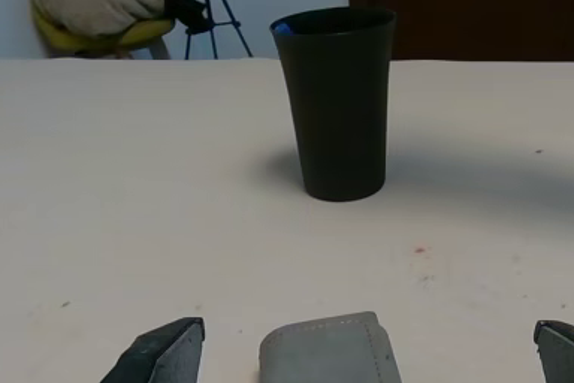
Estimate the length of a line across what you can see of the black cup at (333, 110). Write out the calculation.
Physical size ≈ 13.0 cm
Edges: (333, 9), (333, 199)
Apparent size = 199 − 9 = 190 px
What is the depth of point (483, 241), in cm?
35.2
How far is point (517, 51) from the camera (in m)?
1.96
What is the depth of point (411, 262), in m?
0.34
